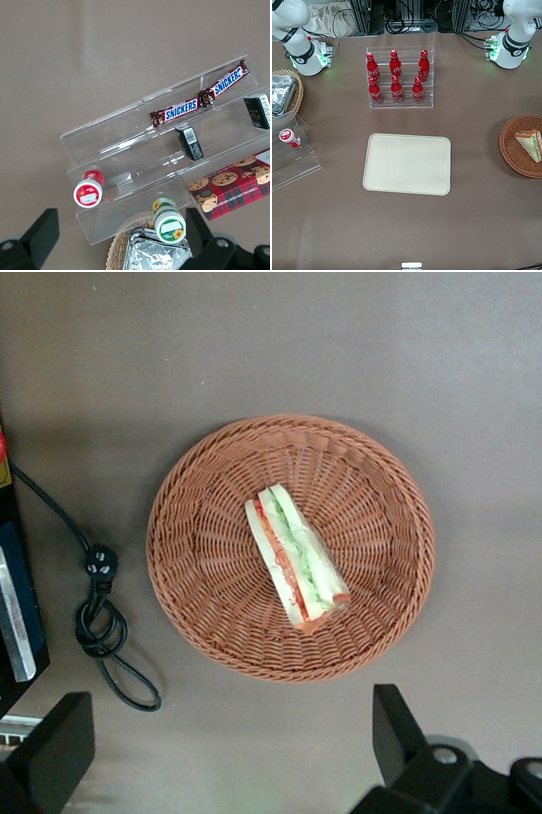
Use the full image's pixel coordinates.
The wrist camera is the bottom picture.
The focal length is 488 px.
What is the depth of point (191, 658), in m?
0.600
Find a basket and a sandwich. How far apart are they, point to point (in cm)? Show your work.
Basket: at (198, 590), depth ≈ 54.8 cm
Sandwich: at (295, 557), depth ≈ 45.8 cm
Gap across the image ≈ 11.8 cm
Depth gap = 54.8 - 45.8 = 9.0 cm
Distance = sqrt(gap across the image^2 + depth gap^2) = sqrt(11.8^2 + 9.0^2) = 14.8 cm
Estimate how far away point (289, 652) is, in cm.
55.9
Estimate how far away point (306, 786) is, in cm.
65.3
